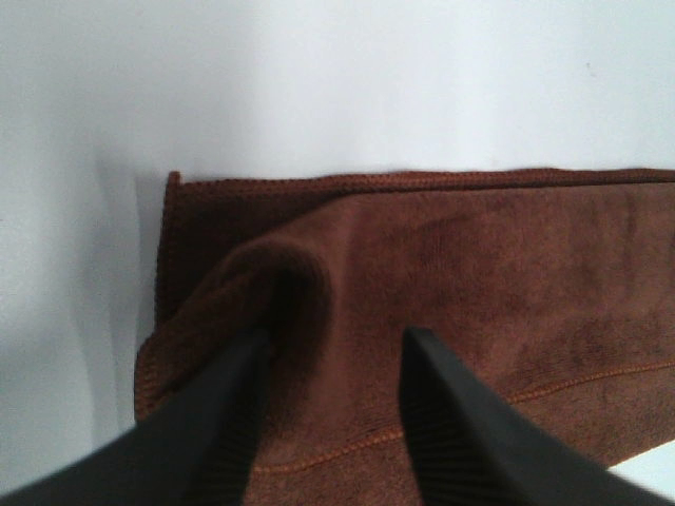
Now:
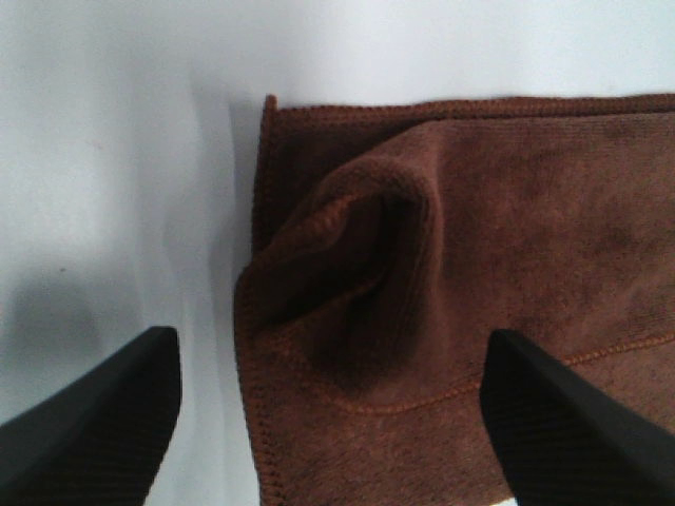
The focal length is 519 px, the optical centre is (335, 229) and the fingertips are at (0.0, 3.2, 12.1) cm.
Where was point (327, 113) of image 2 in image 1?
[232, 186]
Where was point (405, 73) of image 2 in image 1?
[308, 149]
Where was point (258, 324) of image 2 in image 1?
[160, 391]
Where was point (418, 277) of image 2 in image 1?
[311, 347]
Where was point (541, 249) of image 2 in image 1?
[439, 311]
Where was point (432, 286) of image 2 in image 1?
[327, 352]
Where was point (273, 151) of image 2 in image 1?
[177, 222]
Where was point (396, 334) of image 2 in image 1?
[290, 398]
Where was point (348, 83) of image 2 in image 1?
[254, 157]
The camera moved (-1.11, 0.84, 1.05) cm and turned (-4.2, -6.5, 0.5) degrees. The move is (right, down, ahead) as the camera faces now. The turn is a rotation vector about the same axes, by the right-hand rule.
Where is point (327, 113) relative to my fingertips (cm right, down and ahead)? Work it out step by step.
Match in image 1: (232, 186)
Lens distortion: small
With the camera's turn undone = (232, 186) rotated by (4.2, 6.5, -0.5) degrees = (291, 149)
Disparity in x = 291 - 327 = -36 px
Pixels from centre = 291 - 335 = -44 px
Depth = (focal length · move right - pixels from centre · move ahead) / disparity = (519 · (-1.11) - (-44) · 1.05) / (-36) = (-576.09 - (-46.2)) / (-36) = -529.89 / (-36) = 14.7 cm
Right of the camera = (x - centre x) · depth / focal length = (327 - 335) · 14.7 / 519 = -0.2 cm
Down from the camera = (y - centre y) · depth / focal length = (113 - 229) · 14.7 / 519 = -3.3 cm
Offset = (right, down, depth) - fingertips = (-0.2, -3.3, 14.7) - (0.0, 3.2, 12.1) = (-0.2, -6.5, 2.6) cm
Between the fingers? no
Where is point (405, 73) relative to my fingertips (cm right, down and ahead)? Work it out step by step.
Match in image 1: (308, 149)
Lens distortion: small
With the camera's turn undone = (308, 149) rotated by (4.2, 6.5, -0.5) degrees = (366, 109)
Disparity in x = 366 - 405 = -39 px
Pixels from centre = 366 - 335 = 31 px
Depth = (focal length · move right - pixels from centre · move ahead) / disparity = (519 · (-1.11) - 31 · 1.05) / (-39) = (-576.09 - 32.55) / (-39) = -608.64 / (-39) = 15.6 cm
Right of the camera = (x - centre x) · depth / focal length = (405 - 335) · 15.6 / 519 = 2.1 cm
Down from the camera = (y - centre y) · depth / focal length = (73 - 229) · 15.6 / 519 = -4.7 cm
Offset = (right, down, depth) - fingertips = (2.1, -4.7, 15.6) - (0.0, 3.2, 12.1) = (2.1, -7.9, 3.5) cm
Between the fingers? no
